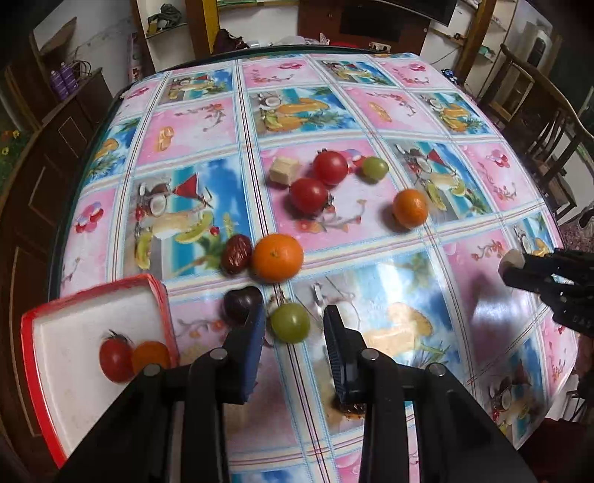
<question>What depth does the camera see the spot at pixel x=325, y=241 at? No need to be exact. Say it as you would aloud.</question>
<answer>One hundred seventy-nine millimetres.</answer>
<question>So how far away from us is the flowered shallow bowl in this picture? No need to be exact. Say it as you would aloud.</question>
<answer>No flowered shallow bowl visible.</answer>
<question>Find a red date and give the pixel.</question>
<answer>x=237, y=255</answer>
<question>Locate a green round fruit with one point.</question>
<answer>x=290, y=322</answer>
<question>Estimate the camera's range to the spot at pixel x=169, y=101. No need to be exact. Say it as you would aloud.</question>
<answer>Two hundred fifty-nine millimetres.</answer>
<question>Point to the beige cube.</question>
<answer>x=284, y=170</answer>
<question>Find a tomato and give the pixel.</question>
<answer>x=116, y=359</answer>
